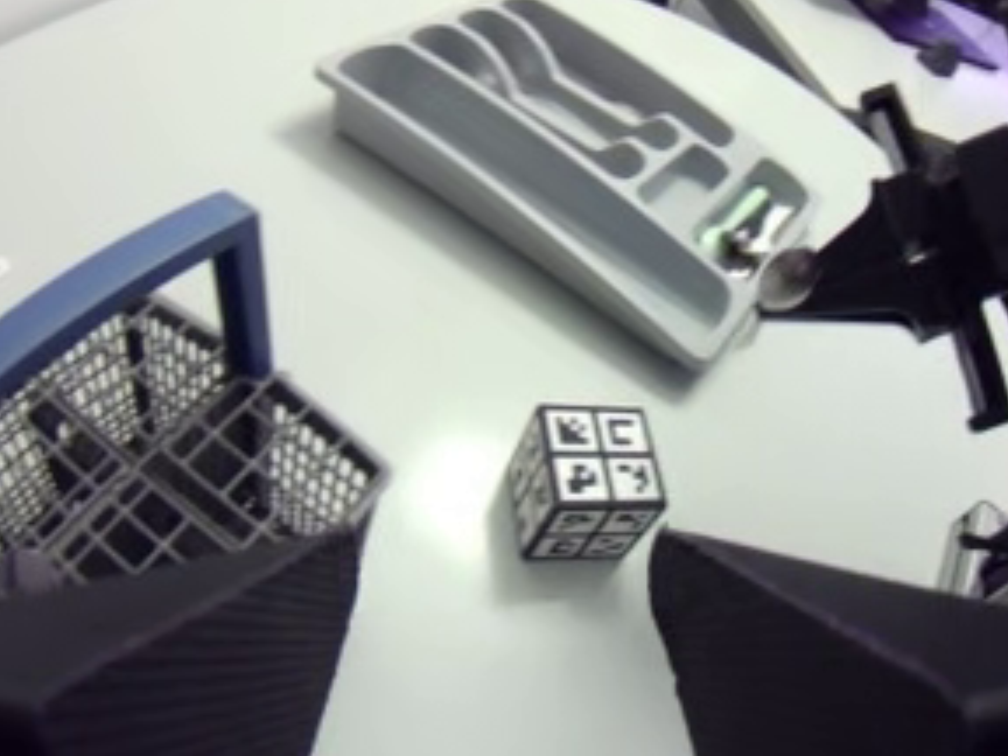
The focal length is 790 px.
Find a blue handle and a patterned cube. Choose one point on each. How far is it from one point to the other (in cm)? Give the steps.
Blue handle: at (204, 232), depth ≈ 21.6 cm
Patterned cube: at (586, 488), depth ≈ 37.7 cm
Gap in the image plane ≈ 16.2 cm
Depth gap = 37.7 - 21.6 = 16.1 cm
Straight-line distance = √(gap in the image plane² + depth gap²) = √(16.2² + 16.1²) = 22.8 cm
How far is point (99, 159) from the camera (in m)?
0.524
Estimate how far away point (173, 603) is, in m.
0.062
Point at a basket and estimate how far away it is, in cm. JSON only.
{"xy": [103, 449], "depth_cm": 26.9}
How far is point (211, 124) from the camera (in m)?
0.576
